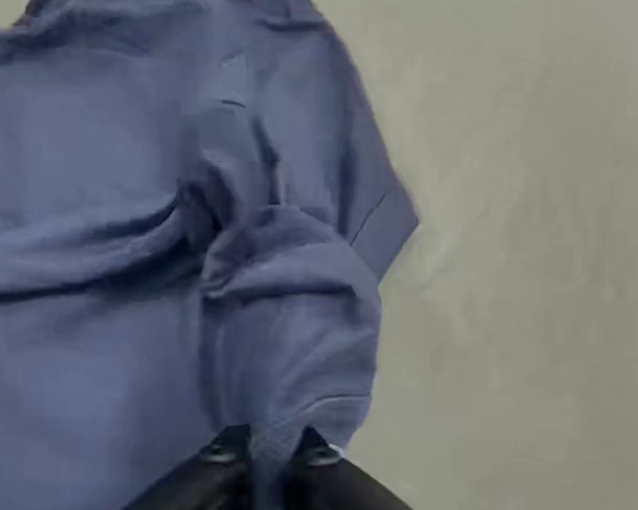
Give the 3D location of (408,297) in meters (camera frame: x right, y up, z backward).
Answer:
(0.038, -0.018, -0.170)

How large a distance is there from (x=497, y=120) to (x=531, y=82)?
6.3 centimetres

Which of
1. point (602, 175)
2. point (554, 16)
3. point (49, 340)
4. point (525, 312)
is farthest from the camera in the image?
point (554, 16)

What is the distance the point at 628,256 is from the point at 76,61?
0.331 meters

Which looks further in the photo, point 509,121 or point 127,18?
point 509,121

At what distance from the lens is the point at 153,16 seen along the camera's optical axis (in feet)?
0.607

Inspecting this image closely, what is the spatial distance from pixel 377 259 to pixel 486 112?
0.427ft

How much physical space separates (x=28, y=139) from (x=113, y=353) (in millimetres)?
121

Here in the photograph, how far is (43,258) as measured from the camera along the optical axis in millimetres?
139

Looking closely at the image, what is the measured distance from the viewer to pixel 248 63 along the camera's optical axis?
185 mm

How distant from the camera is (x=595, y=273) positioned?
7.38 inches

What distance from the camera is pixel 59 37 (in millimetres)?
182

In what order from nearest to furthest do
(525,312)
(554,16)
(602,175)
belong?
1. (525,312)
2. (602,175)
3. (554,16)

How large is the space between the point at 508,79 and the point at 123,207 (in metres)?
0.252

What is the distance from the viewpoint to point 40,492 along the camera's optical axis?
11.1 centimetres

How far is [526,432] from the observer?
15.0 centimetres

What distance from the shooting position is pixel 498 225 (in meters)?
0.192

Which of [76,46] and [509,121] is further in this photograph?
[509,121]

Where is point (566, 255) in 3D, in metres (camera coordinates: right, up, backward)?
(0.129, 0.000, -0.190)

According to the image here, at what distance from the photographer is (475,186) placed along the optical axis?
0.658 ft

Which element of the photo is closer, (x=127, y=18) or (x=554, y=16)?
(x=127, y=18)

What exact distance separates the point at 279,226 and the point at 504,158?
14.5 cm

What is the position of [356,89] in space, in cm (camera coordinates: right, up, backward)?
(2.0, 8.4, -19.8)
